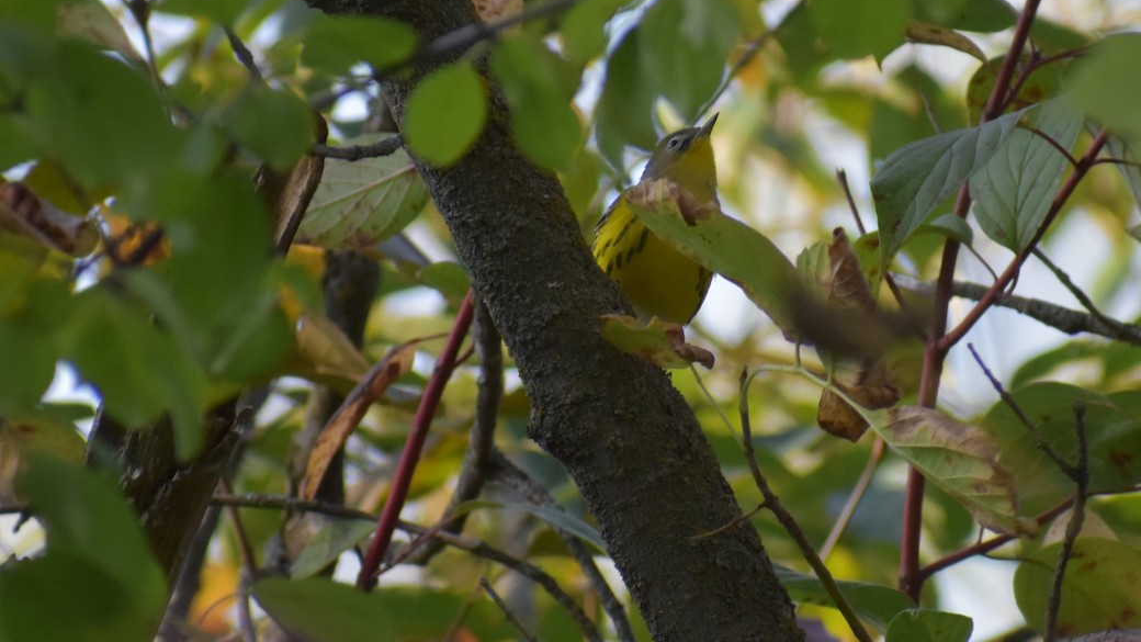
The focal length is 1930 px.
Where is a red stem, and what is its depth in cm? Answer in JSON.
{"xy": [415, 446], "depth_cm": 101.6}
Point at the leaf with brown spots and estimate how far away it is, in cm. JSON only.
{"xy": [956, 463], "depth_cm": 77.1}
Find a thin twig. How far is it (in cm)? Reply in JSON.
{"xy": [1113, 326], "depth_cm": 95.7}
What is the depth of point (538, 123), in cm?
59.2
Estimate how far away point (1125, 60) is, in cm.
52.6
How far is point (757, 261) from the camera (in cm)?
79.8
